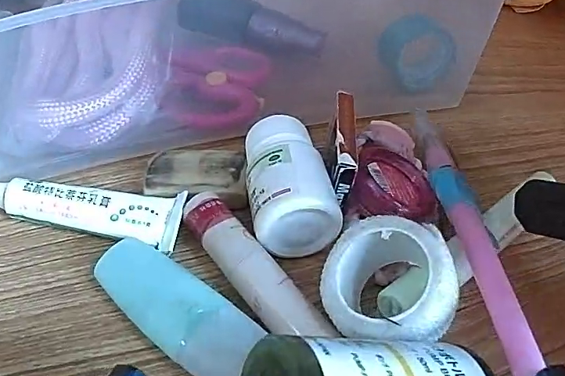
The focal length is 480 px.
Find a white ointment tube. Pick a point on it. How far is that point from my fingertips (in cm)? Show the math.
Where the fingertips would meet: at (339, 361), depth ≈ 13.1 cm
White ointment tube: at (242, 259), depth ≈ 14.7 cm
Ahead = object depth - fingertip depth = 14.7 - 13.1 = 1.6 cm
Right of the fingertips ≈ -3.0 cm
Down from the fingertips ≈ -2.8 cm
Distance = √(ahead² + right² + down²) = √(1.6² + (-3.0)² + (-2.8)²) = 4.4 cm
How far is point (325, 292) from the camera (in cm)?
13.5
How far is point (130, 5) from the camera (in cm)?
13.1
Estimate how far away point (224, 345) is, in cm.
12.7
